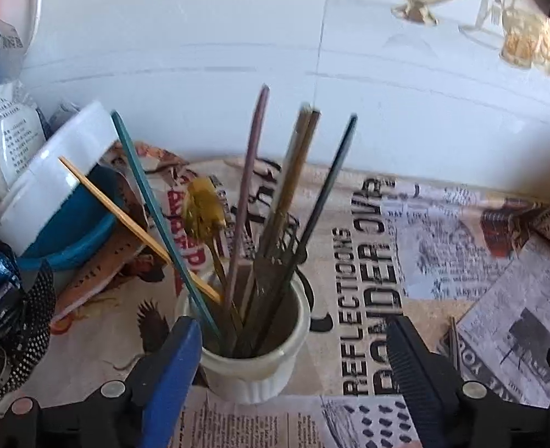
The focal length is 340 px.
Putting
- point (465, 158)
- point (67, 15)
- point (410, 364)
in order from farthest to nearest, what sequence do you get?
point (465, 158), point (67, 15), point (410, 364)

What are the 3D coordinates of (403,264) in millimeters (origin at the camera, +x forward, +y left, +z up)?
(380, -152, -47)

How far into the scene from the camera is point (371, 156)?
42.1cm

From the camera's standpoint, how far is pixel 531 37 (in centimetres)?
27.6

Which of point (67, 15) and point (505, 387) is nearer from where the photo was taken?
point (505, 387)

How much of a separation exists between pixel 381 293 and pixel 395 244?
82 millimetres

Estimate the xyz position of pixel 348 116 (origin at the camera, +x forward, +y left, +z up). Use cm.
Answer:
(38.6, -8.7, 13.0)

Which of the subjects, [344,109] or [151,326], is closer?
[151,326]

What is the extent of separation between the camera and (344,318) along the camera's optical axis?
32.6 cm

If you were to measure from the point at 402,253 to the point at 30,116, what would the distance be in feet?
1.490

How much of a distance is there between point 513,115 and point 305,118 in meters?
0.328

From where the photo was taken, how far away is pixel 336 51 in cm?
33.2

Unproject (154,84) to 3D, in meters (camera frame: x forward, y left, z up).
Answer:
(0.364, 0.146, 0.167)

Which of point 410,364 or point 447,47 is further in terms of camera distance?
point 447,47

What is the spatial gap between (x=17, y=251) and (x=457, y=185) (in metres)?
0.537

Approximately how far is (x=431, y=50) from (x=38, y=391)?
548 mm

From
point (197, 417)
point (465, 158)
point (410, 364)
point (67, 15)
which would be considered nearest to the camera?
point (410, 364)

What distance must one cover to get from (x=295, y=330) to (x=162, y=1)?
0.350 metres

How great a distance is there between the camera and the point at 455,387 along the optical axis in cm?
7.1

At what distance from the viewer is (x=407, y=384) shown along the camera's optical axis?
89 millimetres

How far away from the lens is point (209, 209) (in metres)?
0.237

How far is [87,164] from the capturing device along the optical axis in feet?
0.880

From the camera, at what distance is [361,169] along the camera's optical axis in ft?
1.426
